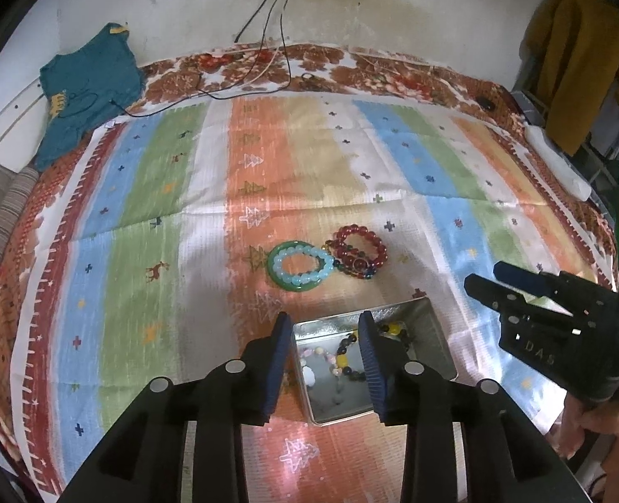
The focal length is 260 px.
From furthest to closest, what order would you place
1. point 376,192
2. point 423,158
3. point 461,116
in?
point 461,116, point 423,158, point 376,192

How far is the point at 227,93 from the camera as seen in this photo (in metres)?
0.574

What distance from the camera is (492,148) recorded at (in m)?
0.613

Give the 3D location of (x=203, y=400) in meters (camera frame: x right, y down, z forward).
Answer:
(-0.033, 0.045, 0.064)

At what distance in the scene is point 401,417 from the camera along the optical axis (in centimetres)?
6.3

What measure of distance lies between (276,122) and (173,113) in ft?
0.929

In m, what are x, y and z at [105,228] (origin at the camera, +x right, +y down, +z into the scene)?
(-0.331, -0.038, 0.317)

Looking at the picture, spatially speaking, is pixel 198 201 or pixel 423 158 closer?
pixel 198 201

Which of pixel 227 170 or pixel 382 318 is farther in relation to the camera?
pixel 227 170

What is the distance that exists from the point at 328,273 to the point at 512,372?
303mm

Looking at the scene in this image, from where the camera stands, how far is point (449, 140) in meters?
0.571

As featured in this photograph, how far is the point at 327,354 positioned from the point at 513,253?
0.397m

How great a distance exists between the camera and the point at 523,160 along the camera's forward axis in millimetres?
624

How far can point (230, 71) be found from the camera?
0.637 m

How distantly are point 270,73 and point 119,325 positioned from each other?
75.9cm

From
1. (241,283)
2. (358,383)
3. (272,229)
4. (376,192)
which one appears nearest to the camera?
(358,383)

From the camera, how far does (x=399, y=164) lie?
1.515ft

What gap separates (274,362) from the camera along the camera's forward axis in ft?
0.285

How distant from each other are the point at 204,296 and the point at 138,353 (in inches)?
4.27

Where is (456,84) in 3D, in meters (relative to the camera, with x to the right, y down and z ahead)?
(0.602, -0.709, 0.777)

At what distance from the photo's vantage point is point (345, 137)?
0.492m

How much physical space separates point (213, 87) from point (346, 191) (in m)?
0.539

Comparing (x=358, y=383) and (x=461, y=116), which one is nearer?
(x=358, y=383)
